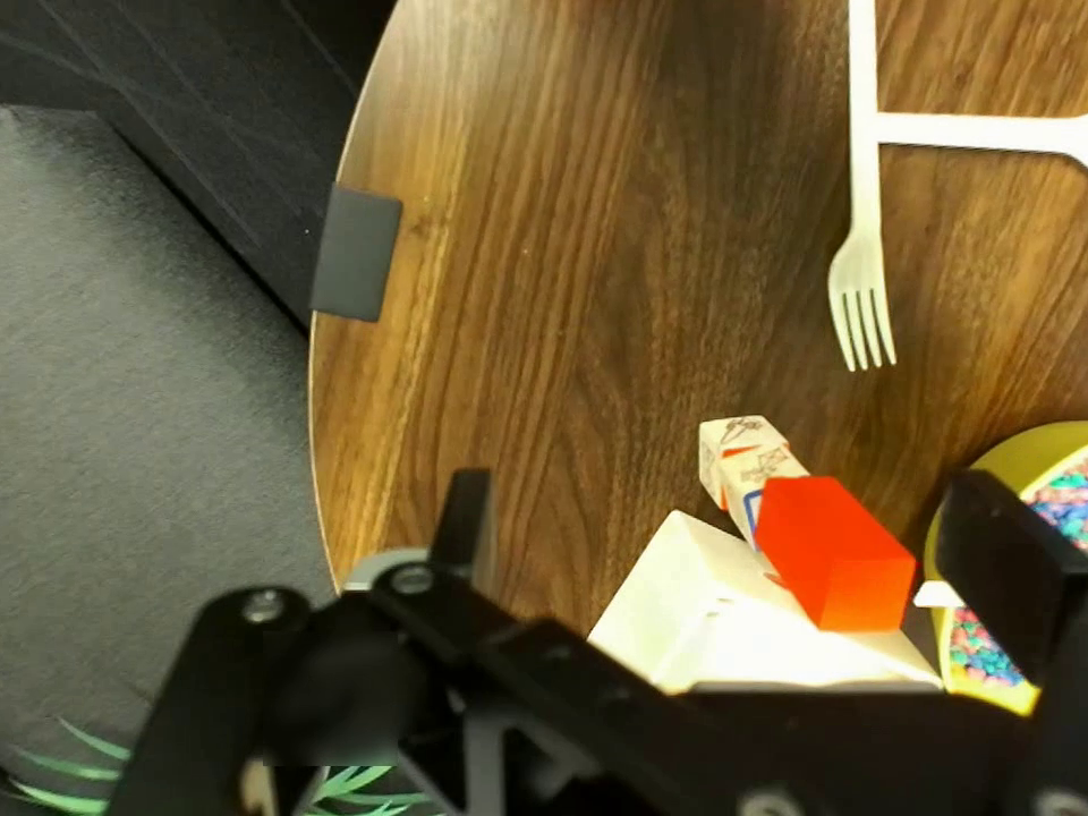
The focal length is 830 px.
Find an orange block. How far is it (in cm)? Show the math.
Location: (842, 562)
Opposite edges: (764, 491), (899, 626)
Apparent span = sqrt((899 - 764)^2 + (626 - 491)^2) = 191 px
True span: about 6.7 cm
Depth = focal length * true span / apparent span = 830 * 6.7 / 191 = 29.1 cm
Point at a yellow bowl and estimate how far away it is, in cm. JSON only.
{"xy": [1044, 451], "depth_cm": 35.5}
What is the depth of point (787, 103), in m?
0.328
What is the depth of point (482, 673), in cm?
9.1
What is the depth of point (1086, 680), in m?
0.088
